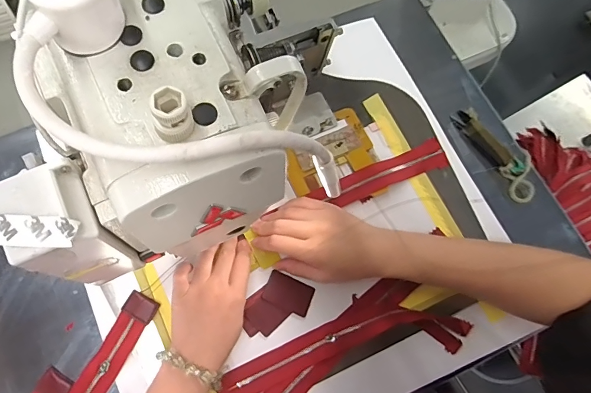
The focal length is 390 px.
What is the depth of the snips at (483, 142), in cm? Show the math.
Opposite edges: (456, 112), (519, 174)
Physical size ≈ 11.1 cm
Size in the image = √((519 − 456)² + (174 − 112)²) = 88 px
Distance = focal length × physical size / size in the image = 390 × 11.1 / 88 = 49.2 cm
